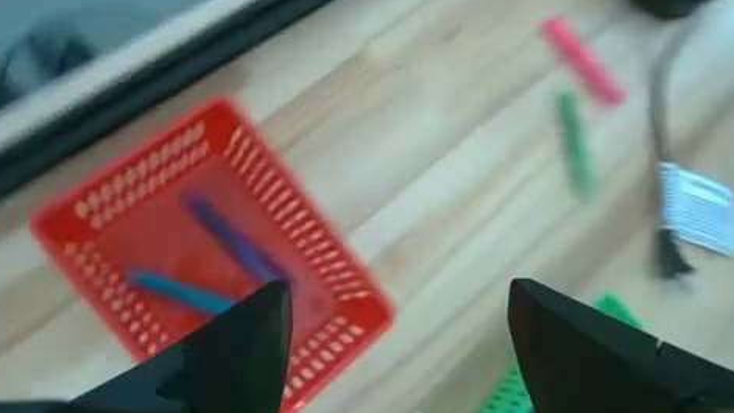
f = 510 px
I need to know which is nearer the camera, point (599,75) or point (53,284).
point (53,284)
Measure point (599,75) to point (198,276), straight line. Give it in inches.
about 13.2 inches
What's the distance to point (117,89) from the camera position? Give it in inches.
about 11.2 inches
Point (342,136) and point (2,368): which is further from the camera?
point (342,136)
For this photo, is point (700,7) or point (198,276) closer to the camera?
point (198,276)
